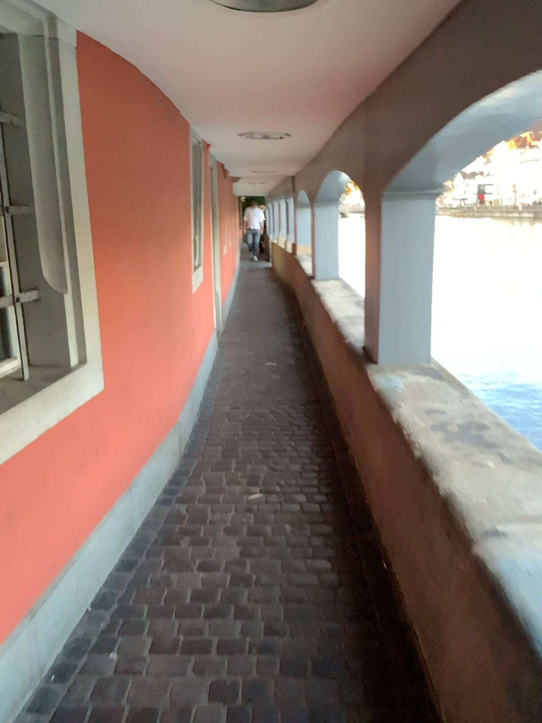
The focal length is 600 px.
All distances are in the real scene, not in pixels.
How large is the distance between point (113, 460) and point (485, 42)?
1.91m

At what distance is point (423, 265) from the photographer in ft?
9.74

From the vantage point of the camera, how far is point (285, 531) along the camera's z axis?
8.66 feet

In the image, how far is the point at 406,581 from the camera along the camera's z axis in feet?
6.69

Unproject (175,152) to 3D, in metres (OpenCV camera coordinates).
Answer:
(-0.48, -1.03, 3.06)

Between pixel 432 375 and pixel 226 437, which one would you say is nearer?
pixel 432 375

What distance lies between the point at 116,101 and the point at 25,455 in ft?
4.59

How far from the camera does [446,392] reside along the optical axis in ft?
8.36

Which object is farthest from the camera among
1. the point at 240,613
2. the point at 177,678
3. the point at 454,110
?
the point at 240,613

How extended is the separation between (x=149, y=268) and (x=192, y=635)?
1.56m

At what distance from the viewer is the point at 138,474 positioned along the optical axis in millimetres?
2703

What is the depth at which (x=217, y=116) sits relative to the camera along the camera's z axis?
11.7 feet

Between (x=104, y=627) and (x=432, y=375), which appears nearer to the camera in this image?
(x=104, y=627)

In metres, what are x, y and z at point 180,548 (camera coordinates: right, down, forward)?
(-0.37, 0.81, 2.51)

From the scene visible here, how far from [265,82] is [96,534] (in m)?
2.04

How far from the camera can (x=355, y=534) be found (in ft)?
8.59

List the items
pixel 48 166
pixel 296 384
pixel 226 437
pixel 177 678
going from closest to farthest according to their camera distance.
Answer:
pixel 177 678 < pixel 48 166 < pixel 226 437 < pixel 296 384

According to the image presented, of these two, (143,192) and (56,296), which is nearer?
(56,296)

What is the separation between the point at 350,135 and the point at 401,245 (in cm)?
70

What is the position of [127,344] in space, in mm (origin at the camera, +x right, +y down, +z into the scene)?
(-604, -38, 2533)

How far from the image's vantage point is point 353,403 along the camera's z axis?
2949 millimetres

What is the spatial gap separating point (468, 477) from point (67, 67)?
176 centimetres

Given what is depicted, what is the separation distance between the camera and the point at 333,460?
11.0 feet
